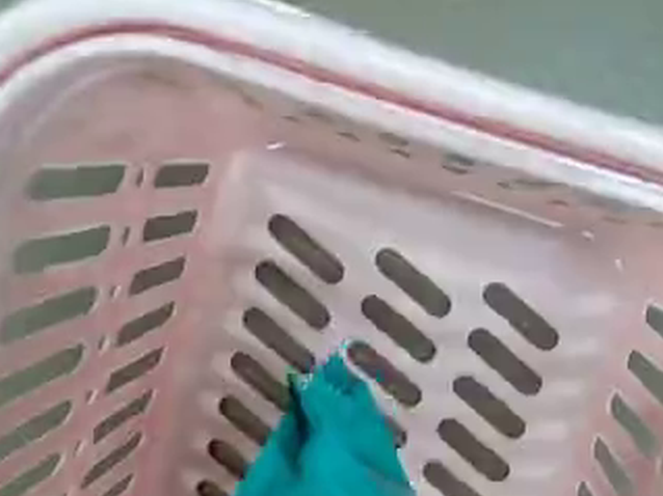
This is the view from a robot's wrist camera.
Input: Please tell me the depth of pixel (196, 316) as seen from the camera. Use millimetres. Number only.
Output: 299
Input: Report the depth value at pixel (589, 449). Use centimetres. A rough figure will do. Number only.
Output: 28
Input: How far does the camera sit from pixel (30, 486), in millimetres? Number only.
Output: 217
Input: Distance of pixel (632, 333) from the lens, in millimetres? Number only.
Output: 270
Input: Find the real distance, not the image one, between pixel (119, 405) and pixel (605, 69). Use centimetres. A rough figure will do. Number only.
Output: 20
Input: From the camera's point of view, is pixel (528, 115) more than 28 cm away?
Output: no
